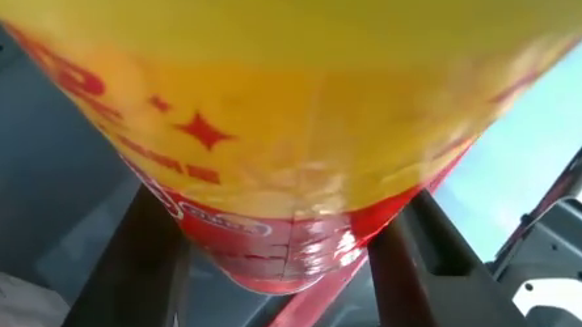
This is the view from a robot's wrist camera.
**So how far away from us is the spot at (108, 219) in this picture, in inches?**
Approximately 10.9 in.

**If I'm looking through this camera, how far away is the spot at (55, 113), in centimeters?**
Approximately 30.2 cm.

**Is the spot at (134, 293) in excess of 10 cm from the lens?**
No.

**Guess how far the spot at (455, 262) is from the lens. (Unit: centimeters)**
Approximately 8.3 cm.

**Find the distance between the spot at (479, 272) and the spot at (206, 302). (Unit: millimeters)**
Approximately 204 mm.

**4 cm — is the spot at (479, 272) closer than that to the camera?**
No.

